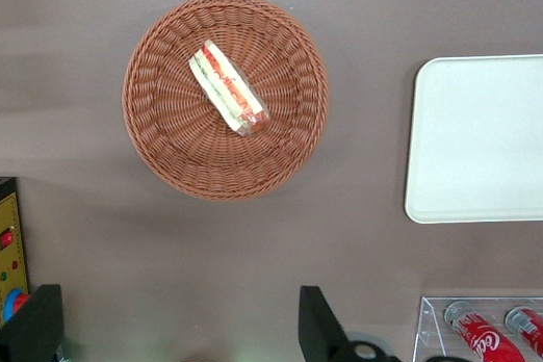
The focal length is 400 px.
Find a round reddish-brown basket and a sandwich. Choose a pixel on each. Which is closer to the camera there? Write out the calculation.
Round reddish-brown basket: pixel (169, 135), depth ≈ 63.0 cm
Sandwich: pixel (229, 89), depth ≈ 52.4 cm
Compare the depths: 52.4 < 63.0
Closer: sandwich
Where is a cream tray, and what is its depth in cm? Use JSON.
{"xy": [476, 135], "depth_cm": 62.9}
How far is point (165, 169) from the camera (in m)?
0.610
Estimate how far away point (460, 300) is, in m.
0.702
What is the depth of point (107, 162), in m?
0.657
